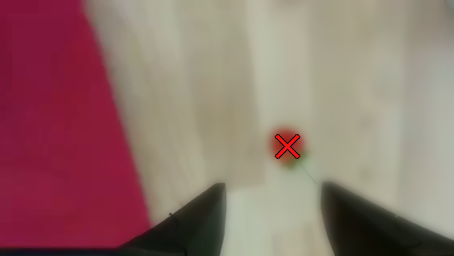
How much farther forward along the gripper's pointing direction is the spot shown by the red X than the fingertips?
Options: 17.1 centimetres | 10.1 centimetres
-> 10.1 centimetres
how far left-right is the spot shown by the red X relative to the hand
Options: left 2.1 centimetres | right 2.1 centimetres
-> right 2.1 centimetres
